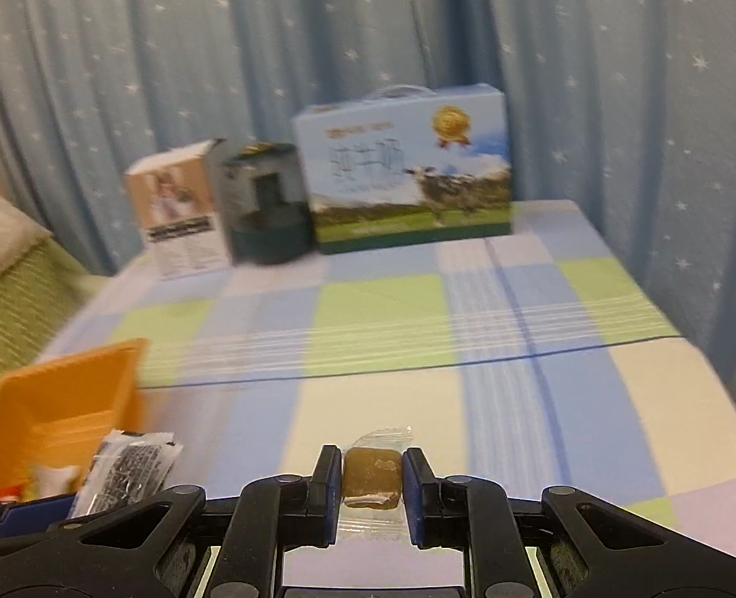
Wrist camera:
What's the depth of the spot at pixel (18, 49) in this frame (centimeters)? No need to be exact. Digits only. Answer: 101
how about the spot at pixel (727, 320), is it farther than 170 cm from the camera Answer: no
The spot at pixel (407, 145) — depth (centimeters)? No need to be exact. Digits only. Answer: 59
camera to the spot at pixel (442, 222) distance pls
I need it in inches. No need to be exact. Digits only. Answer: 25
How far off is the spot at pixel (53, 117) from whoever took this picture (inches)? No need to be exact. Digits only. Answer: 45
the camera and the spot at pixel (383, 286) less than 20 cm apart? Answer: no
